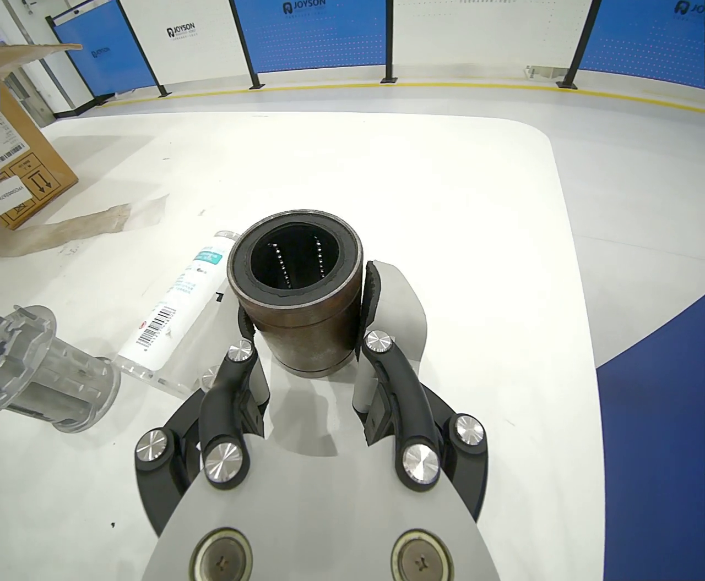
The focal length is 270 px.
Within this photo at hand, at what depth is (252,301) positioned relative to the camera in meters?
0.09

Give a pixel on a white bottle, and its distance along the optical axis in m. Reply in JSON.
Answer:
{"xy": [182, 292], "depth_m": 0.141}

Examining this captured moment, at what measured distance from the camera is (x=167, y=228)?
0.24 m

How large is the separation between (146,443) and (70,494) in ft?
0.37

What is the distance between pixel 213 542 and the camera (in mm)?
46

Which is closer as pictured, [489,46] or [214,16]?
[489,46]

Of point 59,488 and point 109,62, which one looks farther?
point 109,62

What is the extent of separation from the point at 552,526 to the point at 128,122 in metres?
0.70

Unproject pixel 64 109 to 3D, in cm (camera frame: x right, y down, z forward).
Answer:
(-388.0, -253.4, 347.6)

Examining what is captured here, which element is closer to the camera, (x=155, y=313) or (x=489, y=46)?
(x=155, y=313)

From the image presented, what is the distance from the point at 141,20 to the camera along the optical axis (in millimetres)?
2630

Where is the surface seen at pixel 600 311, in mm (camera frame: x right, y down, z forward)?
(948, 97, 863)

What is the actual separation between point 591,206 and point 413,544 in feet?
5.58

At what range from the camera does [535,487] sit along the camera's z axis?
10.0cm

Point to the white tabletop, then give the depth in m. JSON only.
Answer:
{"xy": [440, 193], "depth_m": 0.222}

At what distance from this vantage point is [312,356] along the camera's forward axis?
113 mm

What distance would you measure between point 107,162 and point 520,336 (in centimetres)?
51.6

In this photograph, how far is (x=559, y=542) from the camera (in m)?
0.09

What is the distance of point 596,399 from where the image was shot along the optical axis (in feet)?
0.38

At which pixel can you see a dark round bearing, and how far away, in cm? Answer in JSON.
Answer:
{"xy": [300, 324], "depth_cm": 9.2}
